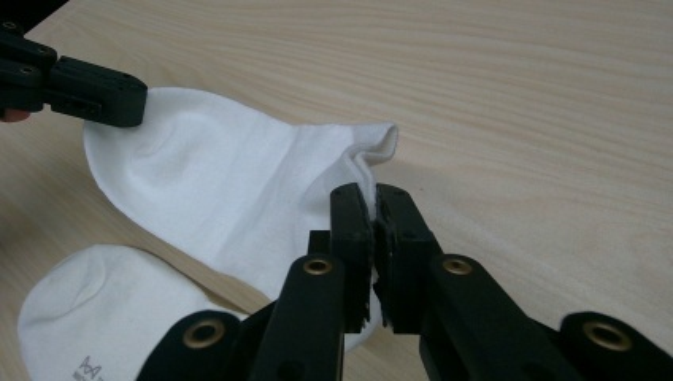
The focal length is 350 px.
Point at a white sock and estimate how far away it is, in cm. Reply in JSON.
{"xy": [221, 177], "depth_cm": 18.6}
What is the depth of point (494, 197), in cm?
17.2
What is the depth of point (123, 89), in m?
0.17
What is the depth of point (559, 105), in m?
0.19
